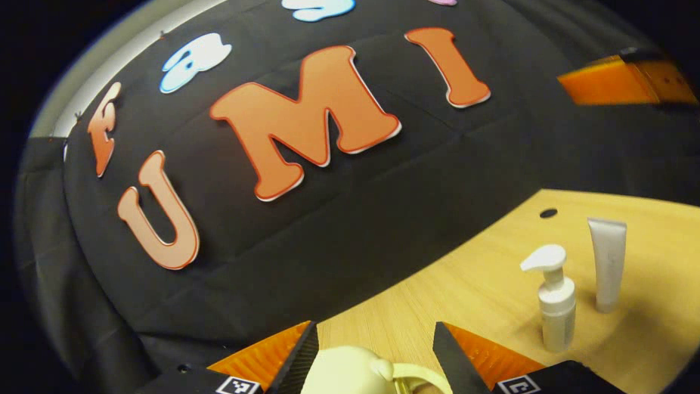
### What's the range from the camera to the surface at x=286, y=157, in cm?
56.5 cm

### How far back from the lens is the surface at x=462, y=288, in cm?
52.3 cm

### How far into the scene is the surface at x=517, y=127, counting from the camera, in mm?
598 mm

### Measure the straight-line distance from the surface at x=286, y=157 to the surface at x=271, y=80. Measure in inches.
9.3 in

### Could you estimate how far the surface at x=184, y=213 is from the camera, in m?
0.554 m

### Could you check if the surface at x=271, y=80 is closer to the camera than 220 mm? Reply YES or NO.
NO

